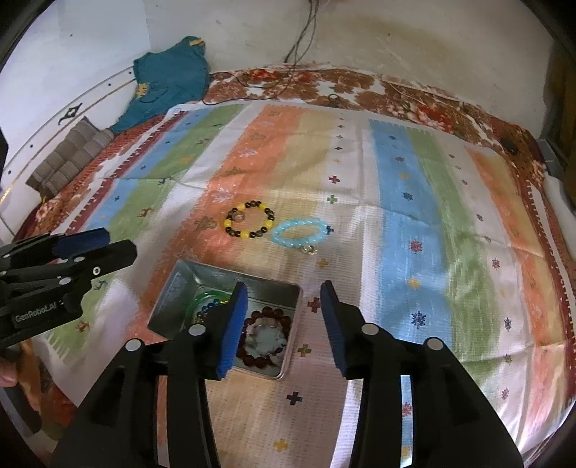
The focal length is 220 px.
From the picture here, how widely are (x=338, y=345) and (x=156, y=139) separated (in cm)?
71.0

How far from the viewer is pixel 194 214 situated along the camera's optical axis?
13.65 inches

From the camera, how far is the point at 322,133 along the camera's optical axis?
487 millimetres

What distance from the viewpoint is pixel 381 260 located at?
0.28m

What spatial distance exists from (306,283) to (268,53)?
0.99m

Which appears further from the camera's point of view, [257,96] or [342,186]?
[257,96]

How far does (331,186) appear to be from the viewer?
1.209 ft

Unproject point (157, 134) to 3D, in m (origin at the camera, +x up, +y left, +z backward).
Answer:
(0.324, 0.415, -0.567)

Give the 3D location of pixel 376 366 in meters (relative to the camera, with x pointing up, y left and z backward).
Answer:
(-0.043, -0.029, -0.059)

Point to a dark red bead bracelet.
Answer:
(265,313)

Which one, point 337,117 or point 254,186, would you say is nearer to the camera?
point 254,186

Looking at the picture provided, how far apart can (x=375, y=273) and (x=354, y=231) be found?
71 millimetres

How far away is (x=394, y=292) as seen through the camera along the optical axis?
10.06 inches

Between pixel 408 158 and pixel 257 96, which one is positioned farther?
pixel 257 96

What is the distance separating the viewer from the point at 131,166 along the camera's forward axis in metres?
0.46

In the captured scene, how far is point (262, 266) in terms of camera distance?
28.9 cm

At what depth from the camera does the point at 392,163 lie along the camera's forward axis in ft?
1.36

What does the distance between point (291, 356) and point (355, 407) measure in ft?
0.30
